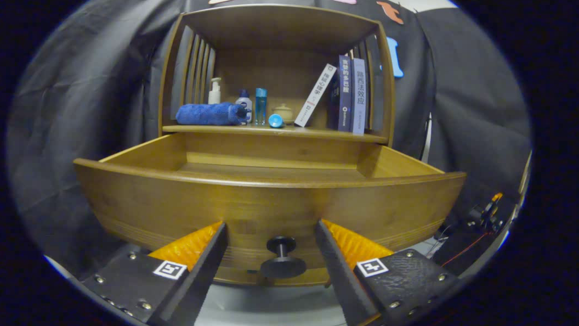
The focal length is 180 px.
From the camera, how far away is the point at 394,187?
0.16m

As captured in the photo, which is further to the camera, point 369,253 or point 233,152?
point 233,152

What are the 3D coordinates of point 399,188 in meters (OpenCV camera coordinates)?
(0.113, 0.030, 0.157)

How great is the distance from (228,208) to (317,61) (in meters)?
0.75

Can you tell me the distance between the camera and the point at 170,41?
0.26 meters

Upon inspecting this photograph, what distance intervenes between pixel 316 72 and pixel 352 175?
505mm

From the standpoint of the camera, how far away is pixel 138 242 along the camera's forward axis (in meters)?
0.15

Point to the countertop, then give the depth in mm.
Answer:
(274,130), 357 mm

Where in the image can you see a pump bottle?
(215,90)

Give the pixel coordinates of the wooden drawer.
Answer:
(269, 202)

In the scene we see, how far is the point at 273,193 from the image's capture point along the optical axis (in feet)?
0.47

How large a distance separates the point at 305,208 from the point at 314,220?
18 millimetres

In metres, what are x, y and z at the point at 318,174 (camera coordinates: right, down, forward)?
(0.074, 0.034, 0.453)

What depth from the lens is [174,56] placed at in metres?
0.29

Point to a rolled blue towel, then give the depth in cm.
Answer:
(211, 114), 39.0 cm

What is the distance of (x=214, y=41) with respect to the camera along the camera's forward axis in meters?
0.47

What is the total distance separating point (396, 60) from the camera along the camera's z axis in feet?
2.27

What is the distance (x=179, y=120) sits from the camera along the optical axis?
1.259 feet

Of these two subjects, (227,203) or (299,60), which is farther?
(299,60)

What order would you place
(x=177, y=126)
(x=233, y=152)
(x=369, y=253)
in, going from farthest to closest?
1. (x=233, y=152)
2. (x=177, y=126)
3. (x=369, y=253)

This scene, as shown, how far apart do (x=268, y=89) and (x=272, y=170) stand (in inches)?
15.94
